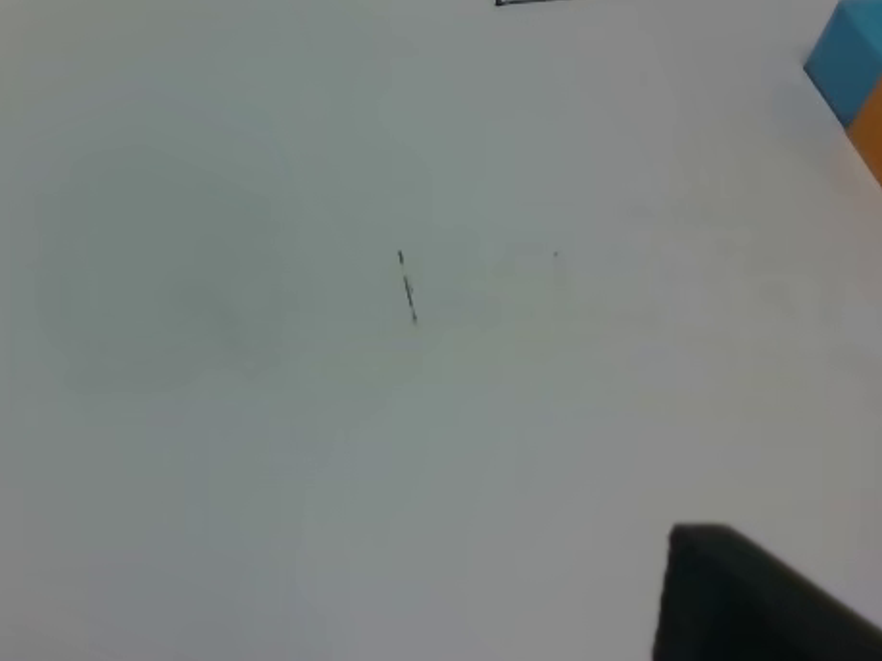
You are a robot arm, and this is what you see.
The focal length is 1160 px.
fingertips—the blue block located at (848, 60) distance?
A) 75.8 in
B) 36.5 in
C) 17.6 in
C
